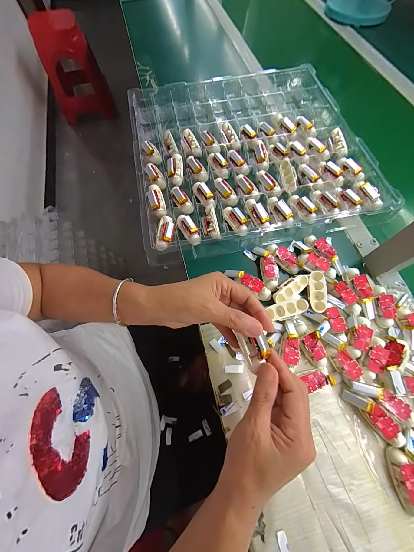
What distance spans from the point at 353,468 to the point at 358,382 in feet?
0.325

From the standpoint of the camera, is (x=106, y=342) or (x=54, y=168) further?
(x=54, y=168)

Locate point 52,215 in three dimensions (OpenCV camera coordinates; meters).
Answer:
(-0.572, -0.222, 0.784)

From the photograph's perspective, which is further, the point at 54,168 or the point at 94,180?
the point at 94,180

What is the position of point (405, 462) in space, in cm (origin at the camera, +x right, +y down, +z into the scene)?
(23.4, 22.0, 25.0)

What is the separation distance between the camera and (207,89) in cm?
52.6

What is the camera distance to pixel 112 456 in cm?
27.3

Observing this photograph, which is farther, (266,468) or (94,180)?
(94,180)

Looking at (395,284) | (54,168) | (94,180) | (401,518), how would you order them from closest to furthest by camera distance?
1. (401,518)
2. (395,284)
3. (54,168)
4. (94,180)

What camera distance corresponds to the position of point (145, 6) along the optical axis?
80.0 centimetres

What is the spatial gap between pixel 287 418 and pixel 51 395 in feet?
0.787

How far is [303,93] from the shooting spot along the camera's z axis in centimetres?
51.5

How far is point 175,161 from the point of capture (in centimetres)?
42.0

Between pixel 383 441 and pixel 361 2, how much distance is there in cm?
119.5

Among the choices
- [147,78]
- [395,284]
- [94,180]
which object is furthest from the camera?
[94,180]

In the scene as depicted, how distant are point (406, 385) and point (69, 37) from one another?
204.5 centimetres

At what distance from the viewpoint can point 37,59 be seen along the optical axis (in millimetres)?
1331

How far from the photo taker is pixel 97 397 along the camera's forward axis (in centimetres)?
27.3

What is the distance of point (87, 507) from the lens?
20.7 centimetres

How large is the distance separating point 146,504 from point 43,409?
27.7cm

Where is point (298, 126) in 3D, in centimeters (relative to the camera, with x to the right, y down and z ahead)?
(19.8, -32.3, 45.8)

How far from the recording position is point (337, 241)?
38.5 centimetres
